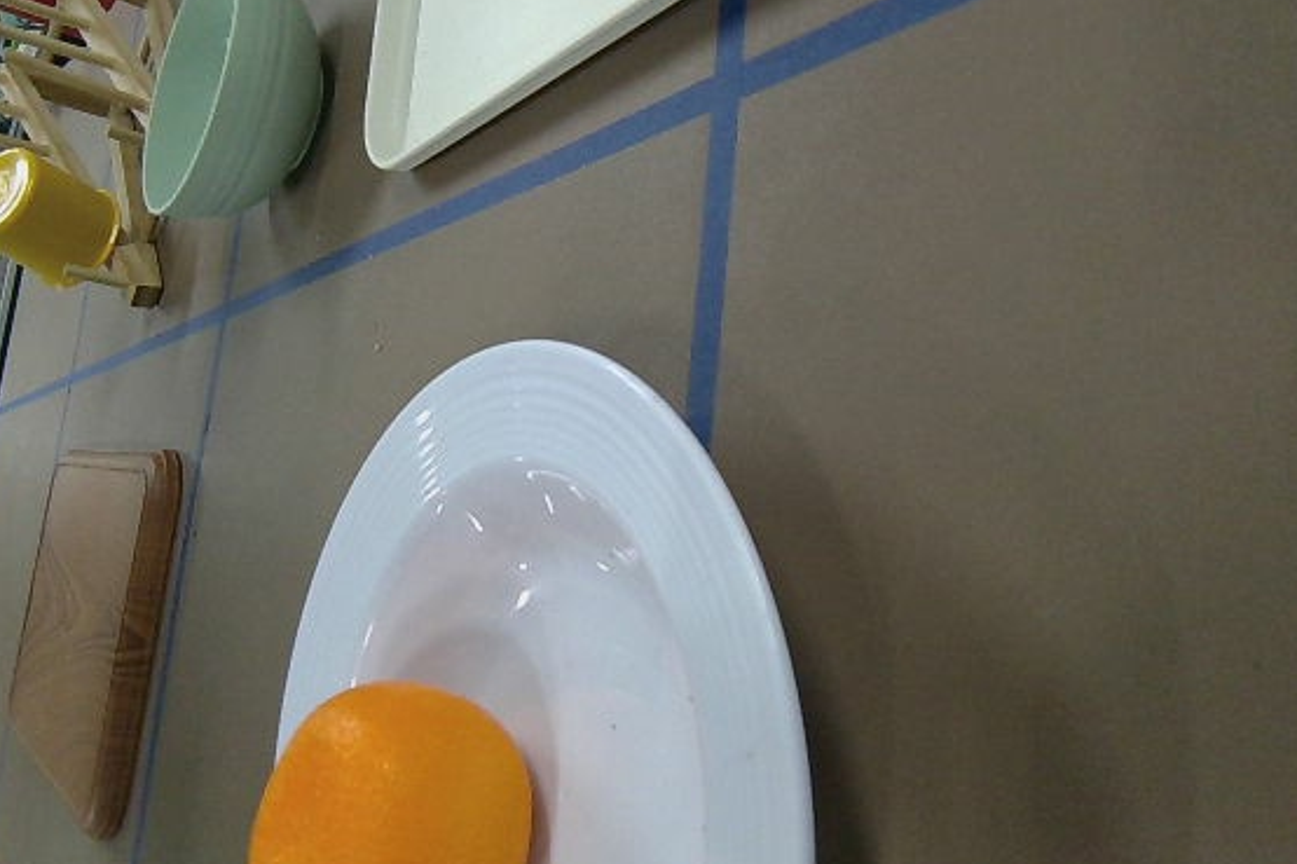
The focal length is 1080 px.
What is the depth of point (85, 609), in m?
0.677
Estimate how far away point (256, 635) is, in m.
0.479
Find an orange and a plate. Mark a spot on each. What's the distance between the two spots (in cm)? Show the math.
Orange: pixel (394, 820), depth ≈ 25.3 cm
Plate: pixel (539, 553), depth ≈ 28.6 cm
Gap in the image plane ≈ 6.7 cm
Depth gap = 28.6 − 25.3 = 3.3 cm
Total distance = √(gap in the image plane² + depth gap²) = √(6.7² + 3.3²) = 7.5 cm
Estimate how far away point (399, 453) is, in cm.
31.6
